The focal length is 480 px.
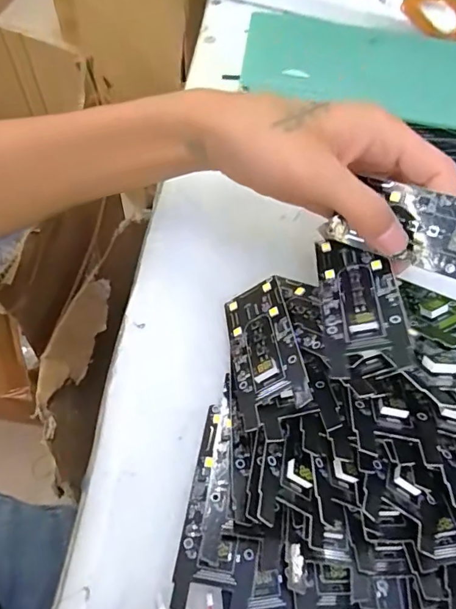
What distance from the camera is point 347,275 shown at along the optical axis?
0.828 feet

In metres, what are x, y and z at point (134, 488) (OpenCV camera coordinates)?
(-0.049, 0.097, 0.256)

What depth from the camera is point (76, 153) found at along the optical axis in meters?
0.27

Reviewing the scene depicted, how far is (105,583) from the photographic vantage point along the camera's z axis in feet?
0.77

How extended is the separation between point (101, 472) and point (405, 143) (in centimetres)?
23.2

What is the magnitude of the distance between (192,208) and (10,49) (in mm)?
598

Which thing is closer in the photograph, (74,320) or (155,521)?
(155,521)

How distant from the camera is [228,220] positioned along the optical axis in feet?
1.11

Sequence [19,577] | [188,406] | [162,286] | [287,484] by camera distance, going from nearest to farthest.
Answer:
[287,484] → [188,406] → [162,286] → [19,577]

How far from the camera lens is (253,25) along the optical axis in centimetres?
38.7

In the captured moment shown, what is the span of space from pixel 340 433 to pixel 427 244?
0.10 metres

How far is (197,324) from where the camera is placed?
303mm

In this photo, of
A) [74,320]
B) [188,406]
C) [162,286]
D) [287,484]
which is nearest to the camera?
[287,484]

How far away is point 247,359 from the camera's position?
261mm

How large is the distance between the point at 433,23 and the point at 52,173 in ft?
1.21

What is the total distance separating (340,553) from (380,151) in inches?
7.64

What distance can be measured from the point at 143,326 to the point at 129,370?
0.03 metres

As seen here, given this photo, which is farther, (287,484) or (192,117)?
(192,117)

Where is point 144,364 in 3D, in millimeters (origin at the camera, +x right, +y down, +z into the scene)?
(-50, 36, 288)

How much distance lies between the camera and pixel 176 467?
260mm

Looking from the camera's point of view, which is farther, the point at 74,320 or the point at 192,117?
the point at 74,320

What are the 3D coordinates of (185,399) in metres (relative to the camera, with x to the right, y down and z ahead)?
(-0.025, 0.055, 0.279)

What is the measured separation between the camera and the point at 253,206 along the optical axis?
34.7 cm
